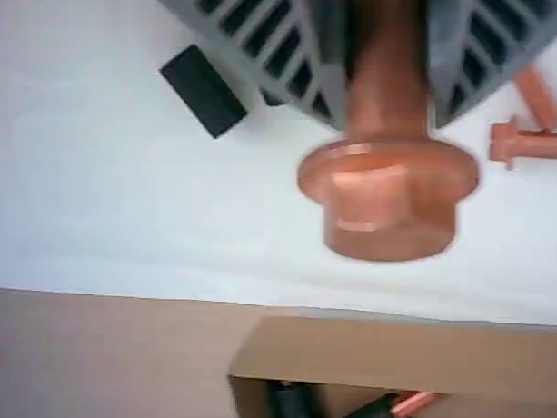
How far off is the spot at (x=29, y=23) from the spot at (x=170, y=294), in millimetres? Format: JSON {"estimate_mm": 220}
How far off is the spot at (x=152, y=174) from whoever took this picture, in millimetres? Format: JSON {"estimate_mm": 293}
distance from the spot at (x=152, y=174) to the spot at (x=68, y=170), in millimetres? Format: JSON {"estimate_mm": 57}
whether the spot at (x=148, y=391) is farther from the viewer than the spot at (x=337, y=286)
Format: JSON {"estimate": false}
